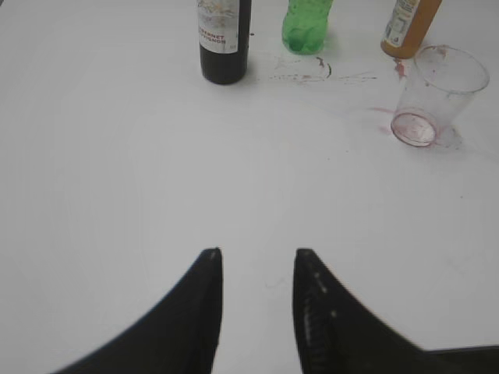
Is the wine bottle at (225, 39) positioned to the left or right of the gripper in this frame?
Left
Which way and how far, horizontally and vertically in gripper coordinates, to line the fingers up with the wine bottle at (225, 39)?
3.4 centimeters to the left; 6.6 centimeters up
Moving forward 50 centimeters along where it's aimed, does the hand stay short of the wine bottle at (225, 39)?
No
